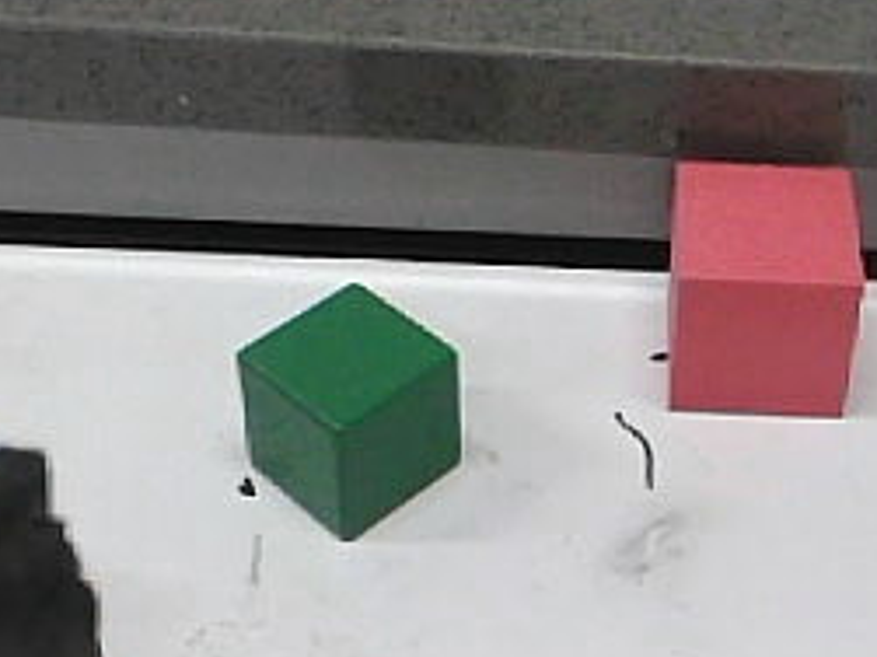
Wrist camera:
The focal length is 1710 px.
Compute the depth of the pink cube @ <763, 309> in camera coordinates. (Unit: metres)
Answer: 0.540 metres.
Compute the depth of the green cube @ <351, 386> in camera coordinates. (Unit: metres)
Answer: 0.507 metres.
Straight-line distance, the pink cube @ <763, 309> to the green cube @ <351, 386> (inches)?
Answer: 5.1 inches.
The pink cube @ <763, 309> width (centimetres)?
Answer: 5.9 centimetres.
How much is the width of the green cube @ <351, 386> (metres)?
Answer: 0.070 metres.
